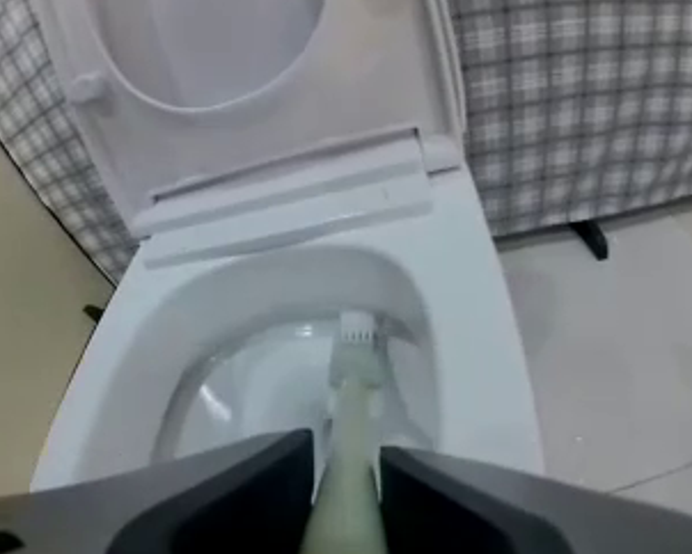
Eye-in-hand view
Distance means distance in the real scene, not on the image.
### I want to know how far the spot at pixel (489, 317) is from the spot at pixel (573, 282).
~620 millimeters

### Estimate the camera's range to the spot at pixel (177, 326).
~317 millimeters

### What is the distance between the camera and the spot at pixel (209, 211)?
~332 millimeters

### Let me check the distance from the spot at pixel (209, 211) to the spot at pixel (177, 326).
~118 millimeters

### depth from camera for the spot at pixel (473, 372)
~180 millimeters

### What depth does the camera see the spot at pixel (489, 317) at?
~200 millimeters

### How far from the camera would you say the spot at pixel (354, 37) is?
~246 millimeters

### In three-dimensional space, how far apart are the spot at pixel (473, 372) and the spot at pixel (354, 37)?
~262 millimeters

